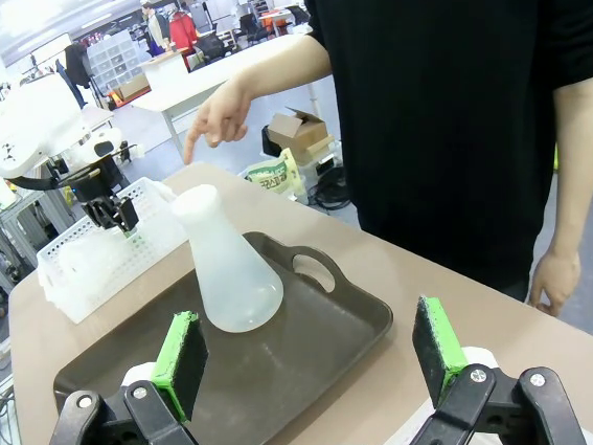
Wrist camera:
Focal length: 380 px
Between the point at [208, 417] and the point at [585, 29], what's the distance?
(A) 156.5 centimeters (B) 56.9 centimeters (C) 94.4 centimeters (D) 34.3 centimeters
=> B
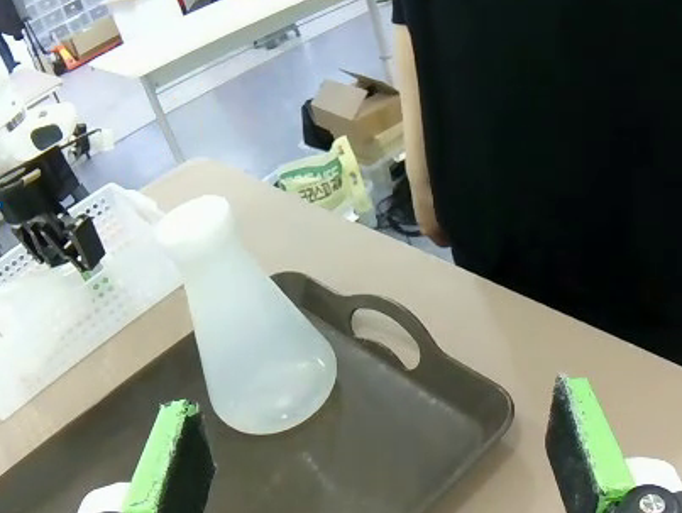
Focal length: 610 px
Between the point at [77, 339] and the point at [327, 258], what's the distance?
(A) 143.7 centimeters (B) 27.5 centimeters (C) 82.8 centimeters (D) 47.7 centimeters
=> B
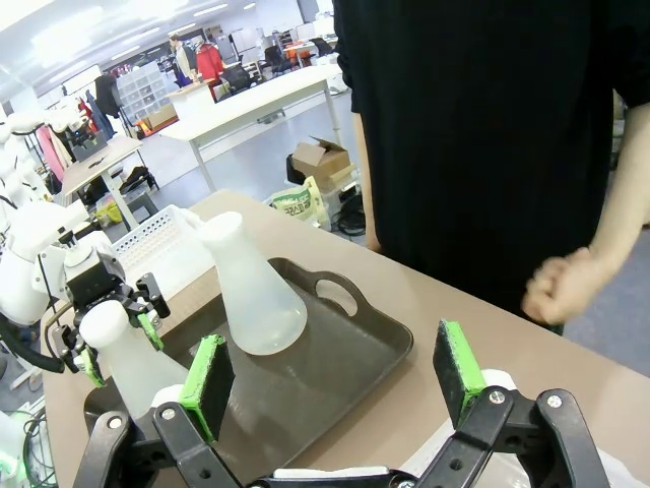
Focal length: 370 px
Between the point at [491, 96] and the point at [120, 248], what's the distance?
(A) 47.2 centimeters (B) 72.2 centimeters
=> B
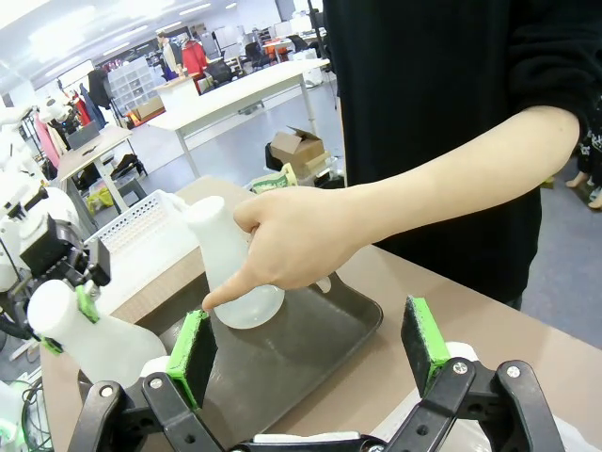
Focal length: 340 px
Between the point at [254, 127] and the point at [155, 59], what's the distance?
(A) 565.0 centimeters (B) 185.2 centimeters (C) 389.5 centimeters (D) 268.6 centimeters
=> D
